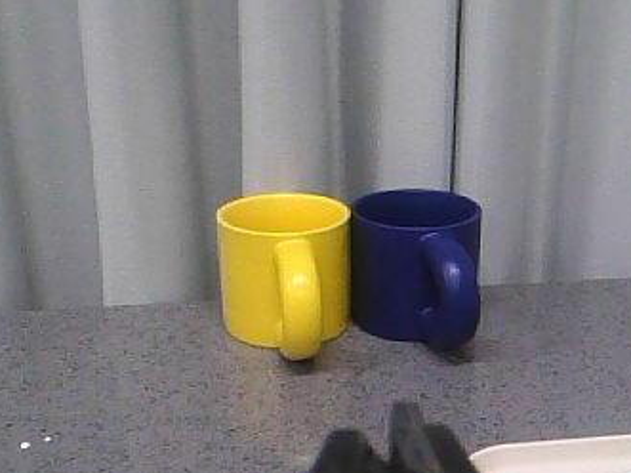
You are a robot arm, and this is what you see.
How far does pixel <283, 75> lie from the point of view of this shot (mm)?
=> 648 millimetres, roughly.
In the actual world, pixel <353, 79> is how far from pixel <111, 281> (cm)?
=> I'd say 22.9 centimetres.
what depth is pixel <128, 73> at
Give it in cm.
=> The camera is 64.4 centimetres from pixel <128, 73>.
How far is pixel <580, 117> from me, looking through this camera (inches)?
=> Depth: 26.5 inches.
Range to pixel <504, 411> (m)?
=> Roughly 0.527 metres from the viewpoint.
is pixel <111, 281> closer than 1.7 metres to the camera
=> yes
